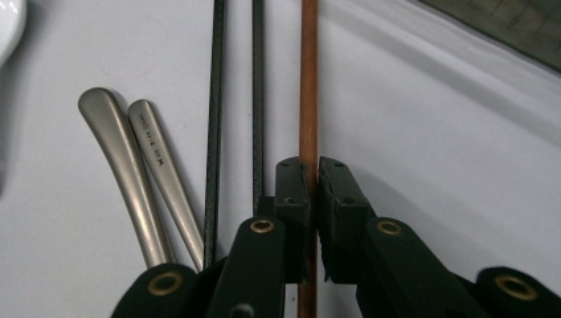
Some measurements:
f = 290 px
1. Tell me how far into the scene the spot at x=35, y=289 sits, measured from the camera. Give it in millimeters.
That's 121 millimeters.
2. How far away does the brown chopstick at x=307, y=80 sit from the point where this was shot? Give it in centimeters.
Looks like 12.7 centimeters.
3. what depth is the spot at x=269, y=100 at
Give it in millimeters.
Looks like 133 millimeters.
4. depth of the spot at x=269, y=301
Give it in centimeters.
4.8 centimeters.
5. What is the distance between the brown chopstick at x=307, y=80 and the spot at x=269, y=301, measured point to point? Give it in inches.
~3.9 inches
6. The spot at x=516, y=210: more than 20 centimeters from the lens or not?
No
